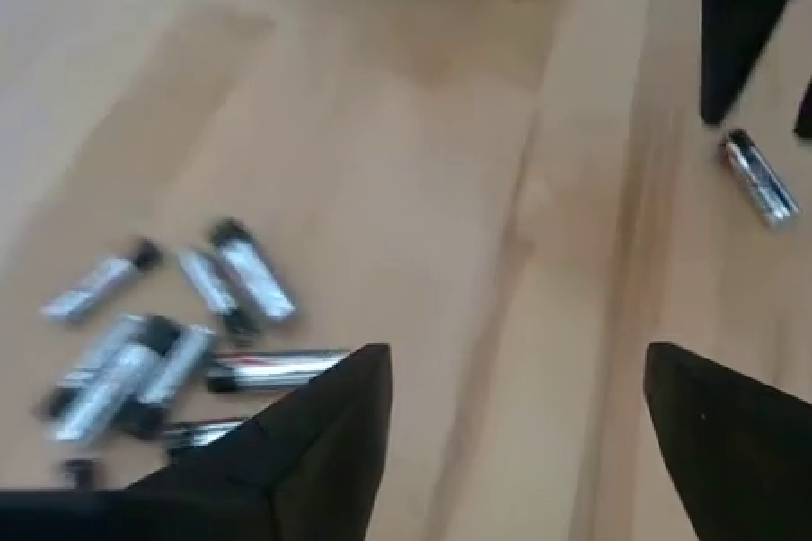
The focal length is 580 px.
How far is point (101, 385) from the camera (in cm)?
19.8
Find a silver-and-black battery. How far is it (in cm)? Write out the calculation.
Pixel: (764, 187)
Opposite edges: (728, 133), (785, 220)
Size in pixels = √((785 - 728)² + (220 - 133)²) = 104 px
Real size ≈ 5.0 cm
Depth = focal length · real size / size in pixels = 580 · 5.0 / 104 = 27.9 cm
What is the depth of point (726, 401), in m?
0.081
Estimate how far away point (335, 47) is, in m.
0.296
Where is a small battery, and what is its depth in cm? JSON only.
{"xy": [114, 274], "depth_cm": 22.1}
